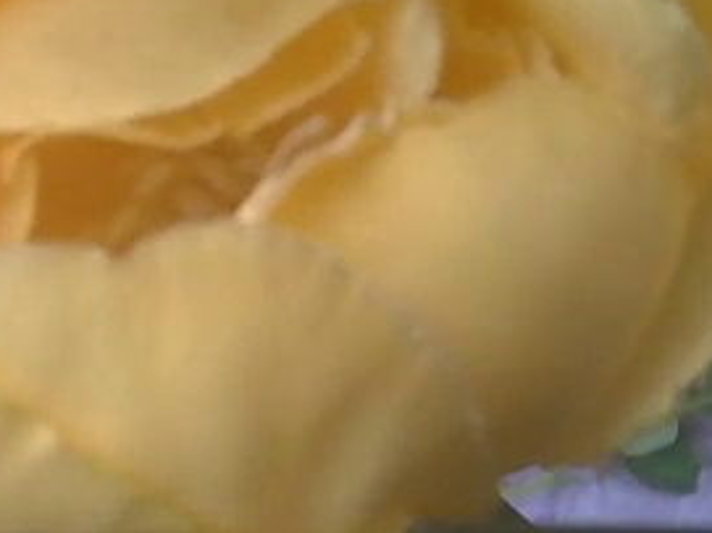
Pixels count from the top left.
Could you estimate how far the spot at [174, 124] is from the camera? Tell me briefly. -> Close to 7.4 cm.
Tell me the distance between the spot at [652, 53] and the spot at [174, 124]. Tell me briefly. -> It's about 3.3 cm.
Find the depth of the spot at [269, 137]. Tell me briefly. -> Maybe 7.6 cm.
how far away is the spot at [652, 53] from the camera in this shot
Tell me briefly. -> Around 7.8 cm.
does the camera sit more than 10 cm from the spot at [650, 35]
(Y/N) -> N
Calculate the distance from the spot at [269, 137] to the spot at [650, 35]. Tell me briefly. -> ~2.7 cm
